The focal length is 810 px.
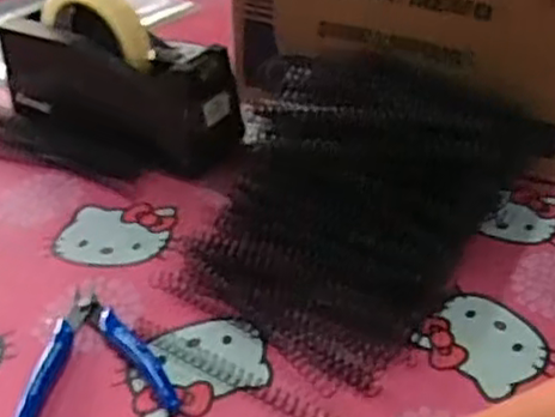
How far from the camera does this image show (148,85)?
2.166 feet

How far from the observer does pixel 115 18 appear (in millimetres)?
651

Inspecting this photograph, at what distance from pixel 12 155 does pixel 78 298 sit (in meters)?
0.204

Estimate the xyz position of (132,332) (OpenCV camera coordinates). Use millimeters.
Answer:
(-86, 74, 508)

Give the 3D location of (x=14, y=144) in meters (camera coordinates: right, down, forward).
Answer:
(-0.218, -0.055, 0.700)

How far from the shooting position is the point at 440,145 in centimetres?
53.2

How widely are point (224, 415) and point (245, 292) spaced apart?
88mm

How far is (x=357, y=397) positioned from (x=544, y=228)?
0.219 m

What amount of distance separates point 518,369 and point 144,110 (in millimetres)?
359

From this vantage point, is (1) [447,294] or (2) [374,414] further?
(1) [447,294]

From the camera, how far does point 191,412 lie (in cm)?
46.9

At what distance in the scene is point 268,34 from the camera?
0.684m

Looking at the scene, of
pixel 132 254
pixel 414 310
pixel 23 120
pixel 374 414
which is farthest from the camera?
pixel 23 120

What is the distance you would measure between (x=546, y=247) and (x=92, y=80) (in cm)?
38.3

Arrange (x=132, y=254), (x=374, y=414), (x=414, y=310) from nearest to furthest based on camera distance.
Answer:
1. (x=374, y=414)
2. (x=414, y=310)
3. (x=132, y=254)

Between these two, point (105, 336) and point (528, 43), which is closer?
point (105, 336)

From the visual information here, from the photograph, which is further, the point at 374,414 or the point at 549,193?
the point at 549,193

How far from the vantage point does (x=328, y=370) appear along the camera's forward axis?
479 millimetres

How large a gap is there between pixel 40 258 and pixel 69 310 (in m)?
0.072

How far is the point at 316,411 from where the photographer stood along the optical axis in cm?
46.0

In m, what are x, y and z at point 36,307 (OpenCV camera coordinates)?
(-0.153, 0.062, 0.544)

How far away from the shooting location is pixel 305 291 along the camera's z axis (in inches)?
20.60

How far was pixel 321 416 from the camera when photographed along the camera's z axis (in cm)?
45.8
